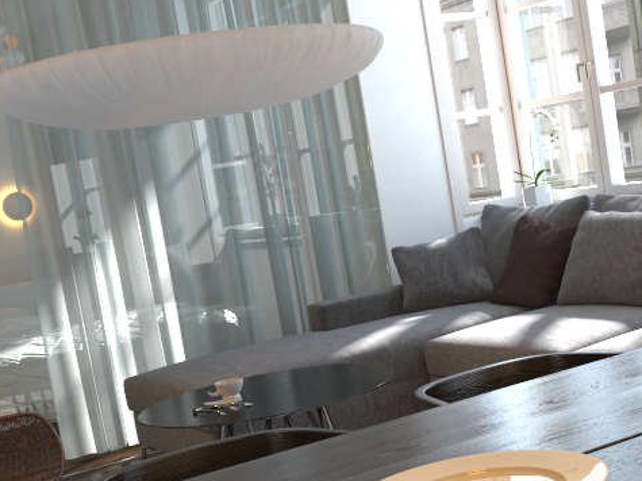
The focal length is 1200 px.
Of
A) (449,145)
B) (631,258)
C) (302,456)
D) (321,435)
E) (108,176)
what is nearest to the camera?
(302,456)

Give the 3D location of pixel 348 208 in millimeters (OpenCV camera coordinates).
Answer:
(142, -162, 6199)

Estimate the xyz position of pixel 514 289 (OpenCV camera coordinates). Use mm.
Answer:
(877, 223, 5377)

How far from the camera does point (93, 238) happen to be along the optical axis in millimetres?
5599

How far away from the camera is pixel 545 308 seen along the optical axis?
16.8 ft

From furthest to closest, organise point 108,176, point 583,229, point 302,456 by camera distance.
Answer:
point 108,176
point 583,229
point 302,456

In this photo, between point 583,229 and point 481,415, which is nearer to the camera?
point 481,415

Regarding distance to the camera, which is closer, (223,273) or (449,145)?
(223,273)

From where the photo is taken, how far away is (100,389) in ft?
18.3

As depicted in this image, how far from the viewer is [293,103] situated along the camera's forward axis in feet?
20.0

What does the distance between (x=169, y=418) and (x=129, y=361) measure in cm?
188

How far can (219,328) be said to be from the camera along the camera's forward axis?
5.86m

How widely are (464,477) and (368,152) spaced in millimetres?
4638

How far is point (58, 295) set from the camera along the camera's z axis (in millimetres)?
5518

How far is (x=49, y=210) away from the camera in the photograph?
552 cm

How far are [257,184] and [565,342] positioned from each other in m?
2.17

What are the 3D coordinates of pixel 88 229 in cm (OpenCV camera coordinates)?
(-104, -5, 559)

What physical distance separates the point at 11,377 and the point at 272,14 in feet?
7.04

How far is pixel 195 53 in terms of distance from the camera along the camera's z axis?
3888mm

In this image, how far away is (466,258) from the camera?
19.1 feet

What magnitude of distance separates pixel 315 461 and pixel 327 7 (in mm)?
4482

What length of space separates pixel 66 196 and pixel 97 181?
0.16 meters

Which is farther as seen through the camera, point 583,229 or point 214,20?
point 214,20
